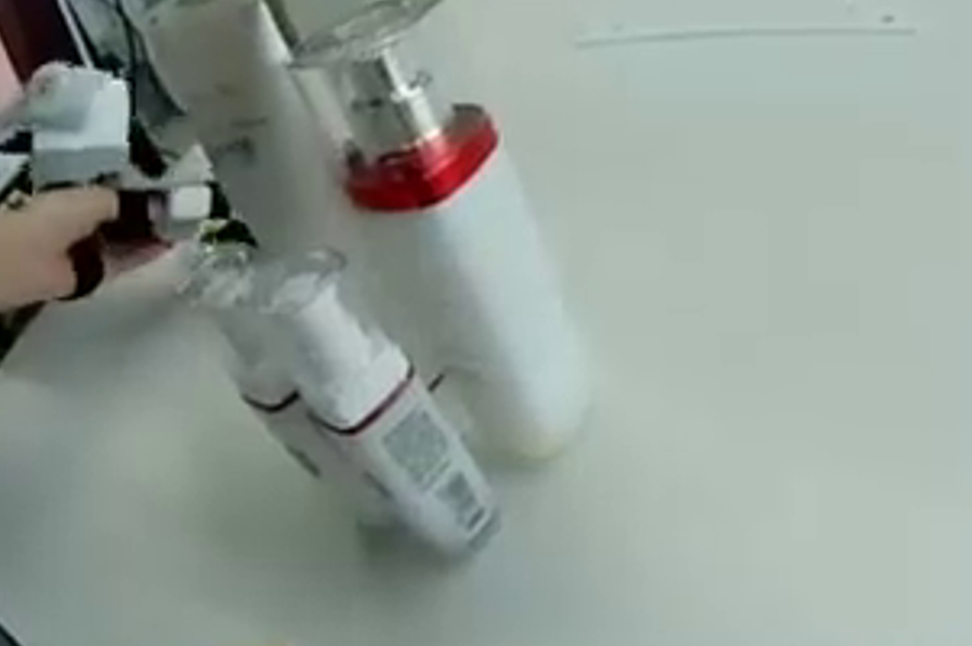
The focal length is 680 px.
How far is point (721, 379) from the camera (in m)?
0.260
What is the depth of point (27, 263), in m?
0.330
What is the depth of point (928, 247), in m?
0.275
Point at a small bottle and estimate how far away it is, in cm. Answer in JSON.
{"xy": [363, 395], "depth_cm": 17.6}
